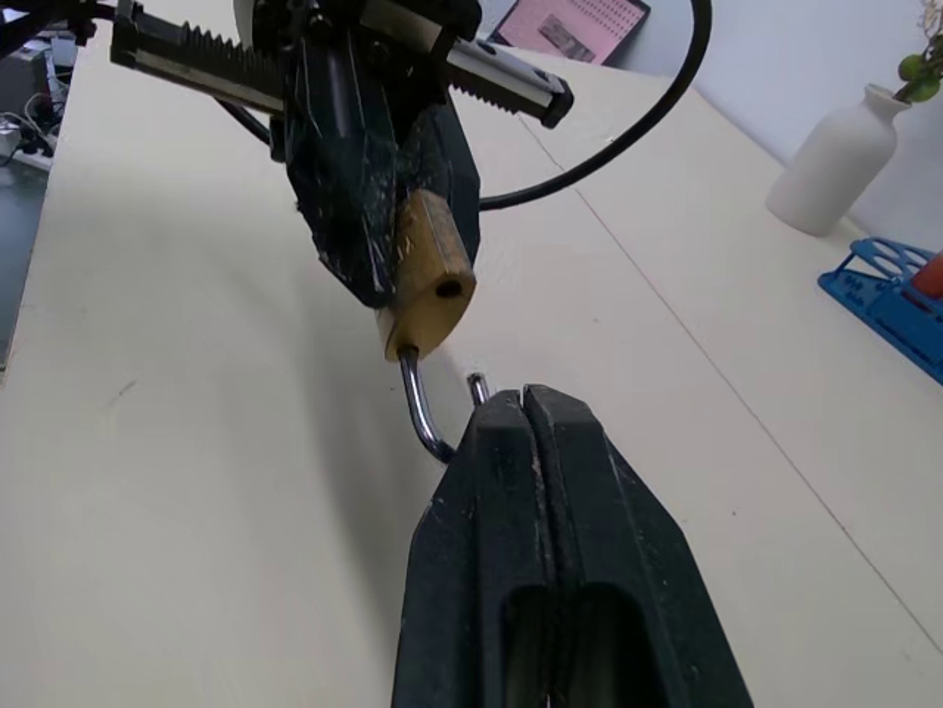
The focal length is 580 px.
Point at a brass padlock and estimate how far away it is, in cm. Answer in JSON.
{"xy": [433, 266], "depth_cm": 10.2}
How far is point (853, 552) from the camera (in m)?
0.296
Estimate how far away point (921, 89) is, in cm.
50.7
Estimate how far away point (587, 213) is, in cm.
46.1
